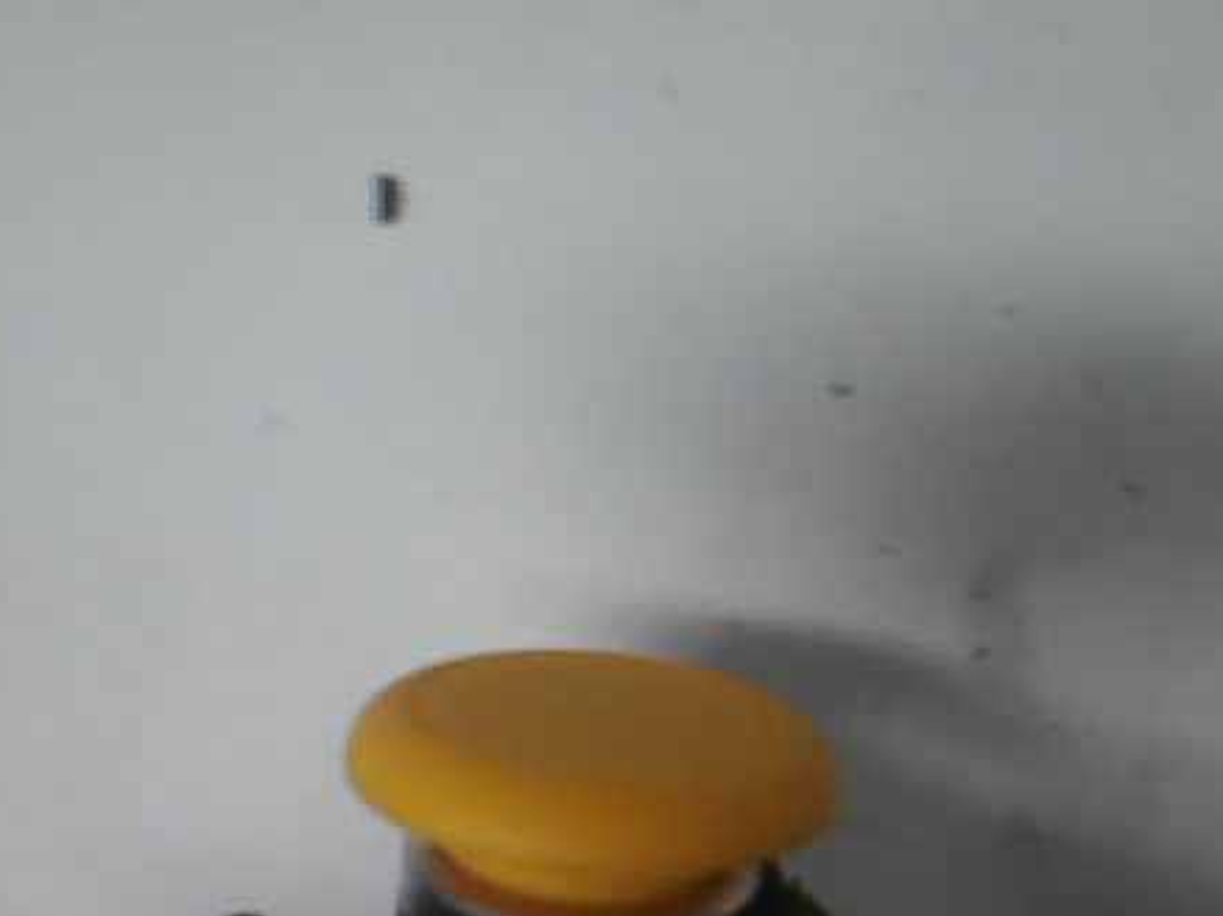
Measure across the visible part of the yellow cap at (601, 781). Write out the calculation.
True size ≈ 4.1 cm
Edges: (353, 781), (836, 781)
Size in pixels = 836 − 353 = 483 px
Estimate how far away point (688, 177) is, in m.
0.158
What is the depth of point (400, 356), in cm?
17.1
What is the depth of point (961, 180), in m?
0.150
